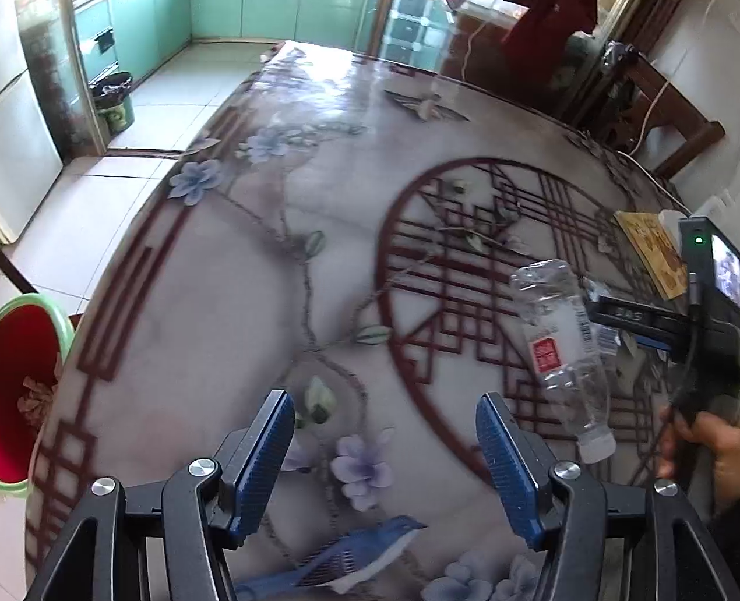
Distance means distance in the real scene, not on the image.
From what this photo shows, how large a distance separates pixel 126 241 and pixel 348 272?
212 mm

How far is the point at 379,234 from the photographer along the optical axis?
327 millimetres

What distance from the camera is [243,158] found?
1.135 ft

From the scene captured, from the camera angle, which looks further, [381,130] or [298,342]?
[381,130]

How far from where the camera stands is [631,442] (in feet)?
0.874

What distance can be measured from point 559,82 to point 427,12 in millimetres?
484

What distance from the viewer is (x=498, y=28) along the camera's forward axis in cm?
76.5

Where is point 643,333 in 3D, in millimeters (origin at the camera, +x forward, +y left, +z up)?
(195, -189, -22)

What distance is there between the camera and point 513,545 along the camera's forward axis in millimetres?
209

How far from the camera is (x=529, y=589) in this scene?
0.627 ft

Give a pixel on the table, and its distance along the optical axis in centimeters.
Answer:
(240, 318), 26.2 centimeters

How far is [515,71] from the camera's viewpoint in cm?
85.3

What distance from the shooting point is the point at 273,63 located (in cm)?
46.1

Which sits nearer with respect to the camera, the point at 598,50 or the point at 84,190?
the point at 598,50

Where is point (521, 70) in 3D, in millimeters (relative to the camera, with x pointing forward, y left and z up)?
(841, -446, 690)

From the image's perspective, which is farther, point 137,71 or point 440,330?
point 137,71

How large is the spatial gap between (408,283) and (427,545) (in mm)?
210

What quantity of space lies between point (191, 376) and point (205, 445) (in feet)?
0.168
